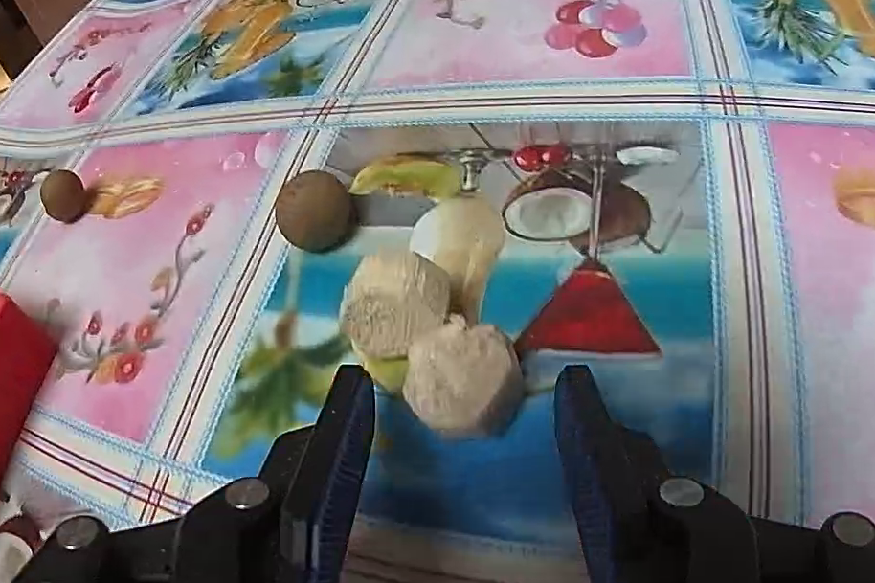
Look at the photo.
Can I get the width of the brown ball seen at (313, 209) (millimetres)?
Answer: Around 24 millimetres across.
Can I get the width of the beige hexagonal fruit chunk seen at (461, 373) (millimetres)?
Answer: Around 25 millimetres across.
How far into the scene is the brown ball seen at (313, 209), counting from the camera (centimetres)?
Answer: I'd estimate 16.2 centimetres.
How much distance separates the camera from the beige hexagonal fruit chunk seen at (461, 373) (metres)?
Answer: Close to 0.119 metres.
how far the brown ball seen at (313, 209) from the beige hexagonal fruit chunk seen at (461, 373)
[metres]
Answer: They're about 0.070 metres apart.
